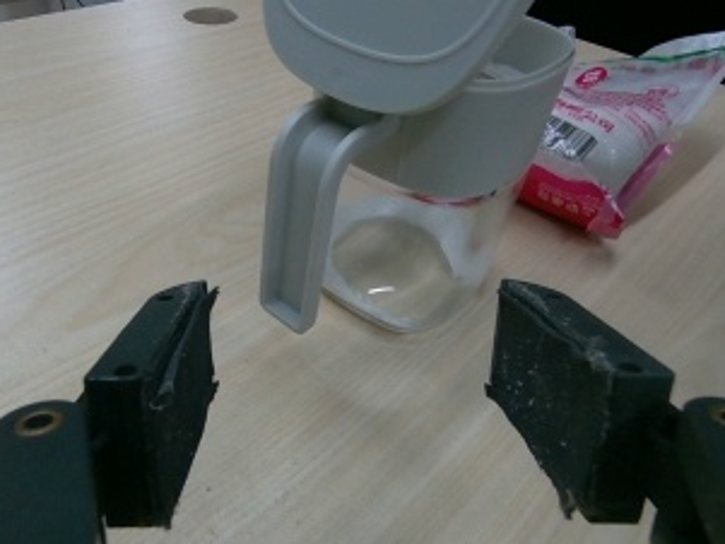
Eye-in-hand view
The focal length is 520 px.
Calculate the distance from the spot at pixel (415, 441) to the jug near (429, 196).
Approx. 82 mm.

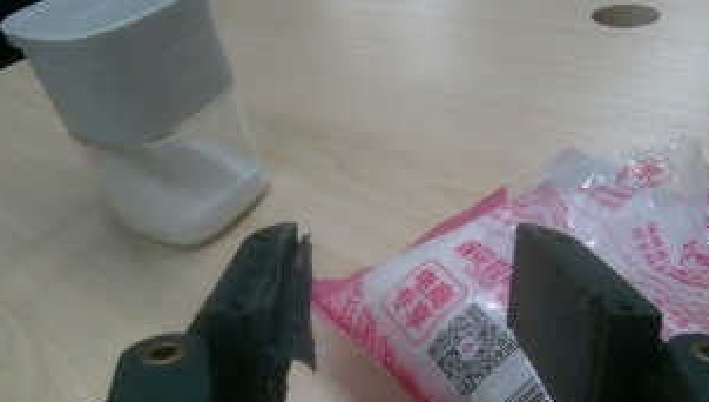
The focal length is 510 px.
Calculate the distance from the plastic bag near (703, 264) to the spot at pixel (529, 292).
Approx. 124 mm.

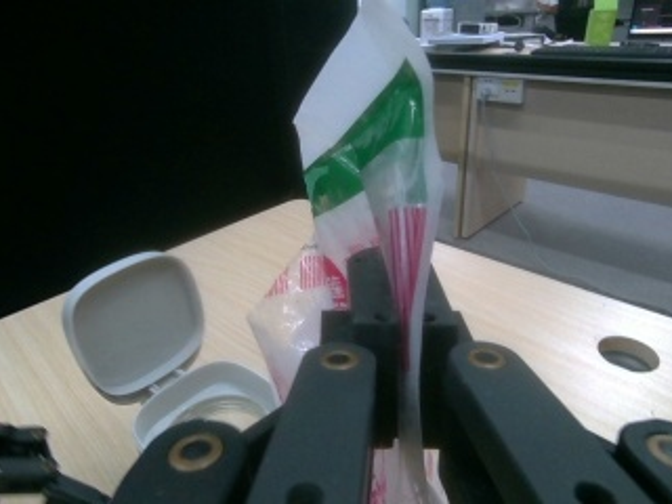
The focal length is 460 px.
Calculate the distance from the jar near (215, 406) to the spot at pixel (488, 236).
Approx. 1806 mm.

